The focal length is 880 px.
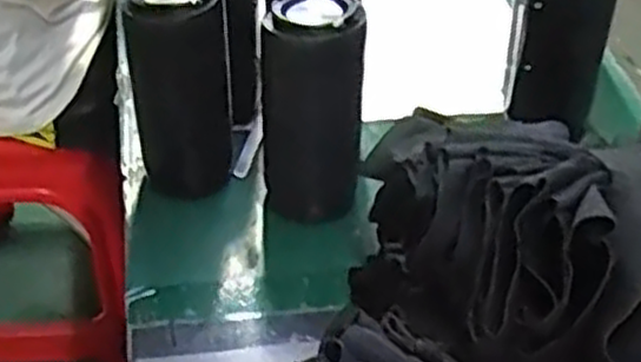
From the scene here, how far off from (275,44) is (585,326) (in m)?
0.238

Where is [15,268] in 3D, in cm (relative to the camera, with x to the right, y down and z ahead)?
(-49.9, 14.3, 140.7)

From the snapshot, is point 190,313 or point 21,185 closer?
point 190,313

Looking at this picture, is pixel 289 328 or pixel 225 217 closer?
pixel 289 328

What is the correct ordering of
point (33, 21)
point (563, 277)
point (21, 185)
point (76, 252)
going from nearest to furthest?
point (563, 277) → point (33, 21) → point (21, 185) → point (76, 252)

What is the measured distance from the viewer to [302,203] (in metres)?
0.591

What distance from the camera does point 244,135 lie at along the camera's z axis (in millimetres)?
627

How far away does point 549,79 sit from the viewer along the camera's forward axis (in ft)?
1.978

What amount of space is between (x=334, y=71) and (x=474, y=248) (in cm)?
15.9

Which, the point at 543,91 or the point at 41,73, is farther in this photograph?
the point at 41,73

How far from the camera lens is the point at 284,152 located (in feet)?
1.878

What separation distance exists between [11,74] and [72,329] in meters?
0.417

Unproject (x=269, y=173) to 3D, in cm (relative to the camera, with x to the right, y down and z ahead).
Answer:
(-3.4, -0.5, 58.5)

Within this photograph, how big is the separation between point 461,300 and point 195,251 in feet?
0.685

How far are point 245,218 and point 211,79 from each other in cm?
9.7

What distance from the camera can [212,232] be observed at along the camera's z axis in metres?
0.577

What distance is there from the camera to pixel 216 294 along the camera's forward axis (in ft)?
1.788

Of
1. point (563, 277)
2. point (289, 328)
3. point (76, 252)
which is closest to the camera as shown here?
point (563, 277)

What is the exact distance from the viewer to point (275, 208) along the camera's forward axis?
595 mm

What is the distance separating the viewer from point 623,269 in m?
0.377

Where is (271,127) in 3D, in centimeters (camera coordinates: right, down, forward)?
(-3.1, -3.4, 56.4)

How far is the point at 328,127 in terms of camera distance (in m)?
0.554

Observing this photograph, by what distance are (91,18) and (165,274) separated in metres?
0.485
